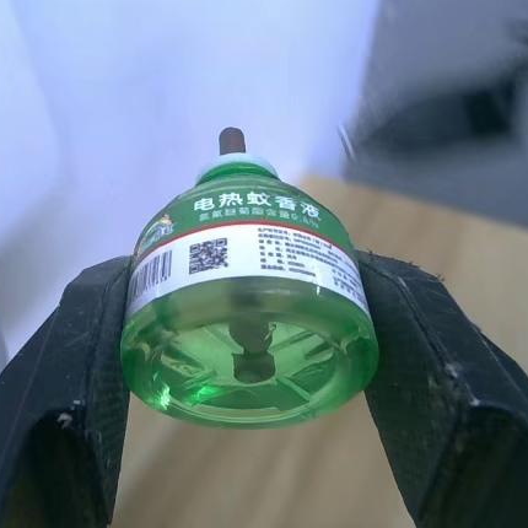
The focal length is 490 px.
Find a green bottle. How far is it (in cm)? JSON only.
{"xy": [248, 332], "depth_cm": 7.1}
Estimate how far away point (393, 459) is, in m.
0.076
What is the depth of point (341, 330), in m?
0.071
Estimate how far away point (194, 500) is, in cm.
25.7
